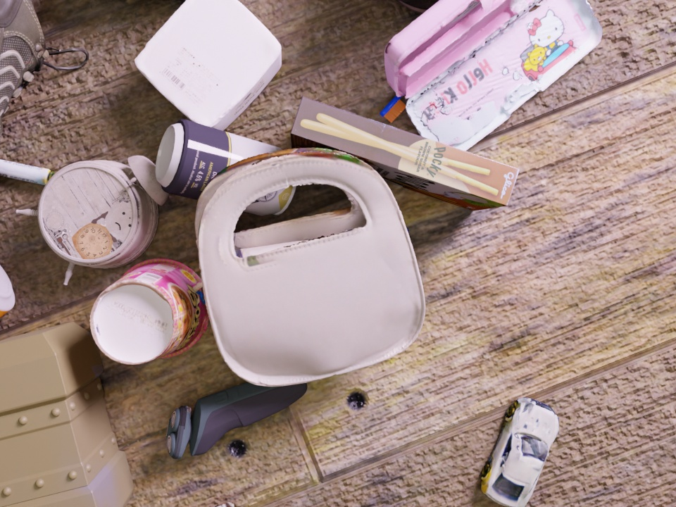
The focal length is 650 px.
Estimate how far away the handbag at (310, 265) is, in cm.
56.4
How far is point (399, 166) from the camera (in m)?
0.557
